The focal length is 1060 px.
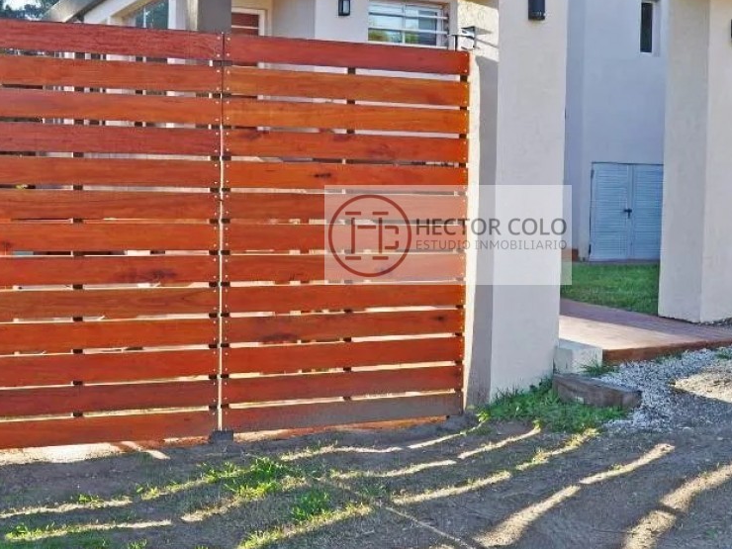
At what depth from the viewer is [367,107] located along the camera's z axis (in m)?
6.52

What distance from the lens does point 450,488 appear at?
545 centimetres

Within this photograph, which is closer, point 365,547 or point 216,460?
point 365,547

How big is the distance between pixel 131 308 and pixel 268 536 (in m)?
1.79

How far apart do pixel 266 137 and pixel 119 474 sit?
2049 mm

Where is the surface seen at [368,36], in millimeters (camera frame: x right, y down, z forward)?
(32, -2974, 13208)

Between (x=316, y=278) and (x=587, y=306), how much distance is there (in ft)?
13.9

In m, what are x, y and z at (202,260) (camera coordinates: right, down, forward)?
(-0.94, -0.08, 6.21)

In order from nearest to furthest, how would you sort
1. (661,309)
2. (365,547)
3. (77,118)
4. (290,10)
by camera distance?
(365,547), (77,118), (661,309), (290,10)

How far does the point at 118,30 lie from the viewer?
18.9 feet

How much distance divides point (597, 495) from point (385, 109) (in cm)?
272

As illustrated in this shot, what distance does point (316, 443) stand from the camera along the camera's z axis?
6.32 m

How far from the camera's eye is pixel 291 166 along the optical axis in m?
6.38

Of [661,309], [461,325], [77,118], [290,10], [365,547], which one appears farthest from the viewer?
[290,10]

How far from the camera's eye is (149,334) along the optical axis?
6.11m

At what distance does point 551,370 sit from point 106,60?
11.3ft

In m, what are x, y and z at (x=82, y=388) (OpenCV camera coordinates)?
(-1.55, 0.62, 6.00)

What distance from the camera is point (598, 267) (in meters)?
14.3

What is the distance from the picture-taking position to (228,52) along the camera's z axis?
6149mm

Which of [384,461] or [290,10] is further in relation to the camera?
[290,10]

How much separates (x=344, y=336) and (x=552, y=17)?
96.8 inches

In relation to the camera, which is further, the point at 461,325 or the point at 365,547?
the point at 461,325

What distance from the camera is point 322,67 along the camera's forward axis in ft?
21.2
